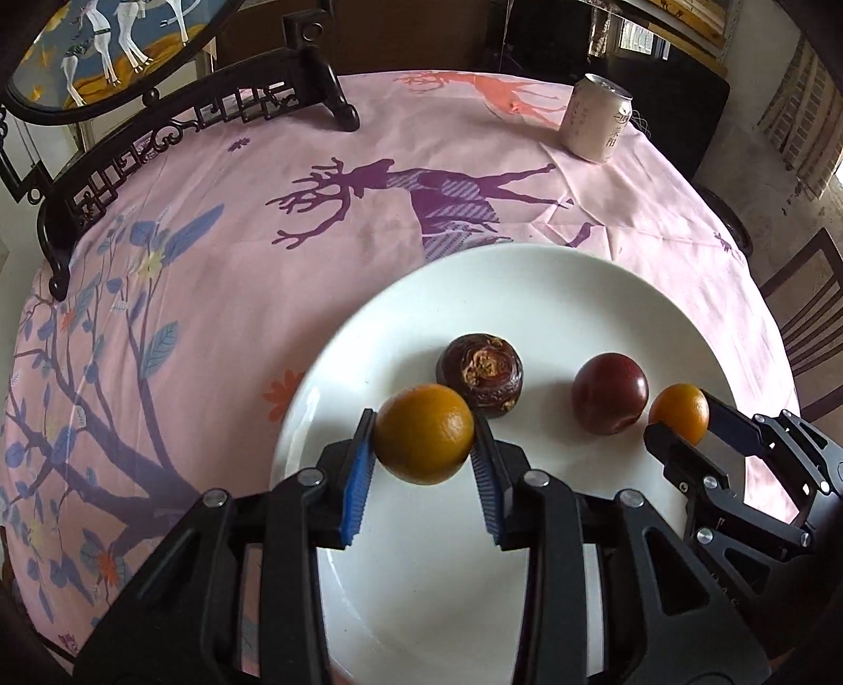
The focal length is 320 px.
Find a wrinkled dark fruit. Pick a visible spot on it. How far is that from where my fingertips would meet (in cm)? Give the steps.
Where the fingertips would meet: pixel (421, 418), depth ~ 13.1 cm
Wrinkled dark fruit: pixel (478, 364), depth ~ 13.7 cm
Forward = object depth - fingertip depth = 13.7 - 13.1 = 0.6 cm
Right of the fingertips ~ 2.5 cm
Down from the fingertips ~ -2.2 cm
Distance = sqrt(forward**2 + right**2 + down**2) = sqrt(0.6**2 + 2.5**2 + (-2.2)**2) = 3.4 cm
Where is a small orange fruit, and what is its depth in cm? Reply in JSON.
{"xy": [422, 436], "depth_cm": 9.7}
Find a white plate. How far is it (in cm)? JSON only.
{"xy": [422, 603], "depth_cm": 10.8}
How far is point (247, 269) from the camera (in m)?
0.181
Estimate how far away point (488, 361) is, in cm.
13.9
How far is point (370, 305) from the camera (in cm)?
14.0
